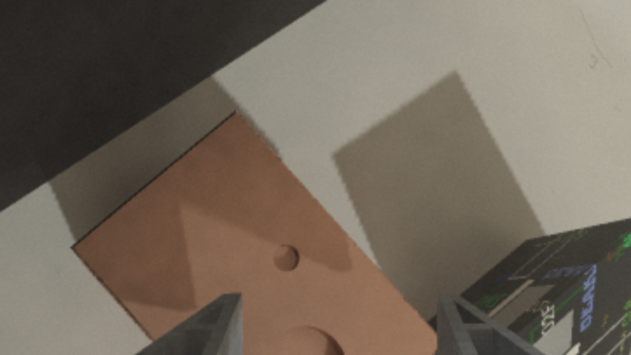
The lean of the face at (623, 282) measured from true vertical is 39°.
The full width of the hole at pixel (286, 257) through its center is 0.005 m.
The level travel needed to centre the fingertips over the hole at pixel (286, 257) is 0.016 m.
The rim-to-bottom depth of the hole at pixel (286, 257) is 0.004 m.
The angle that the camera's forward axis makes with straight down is 17°.
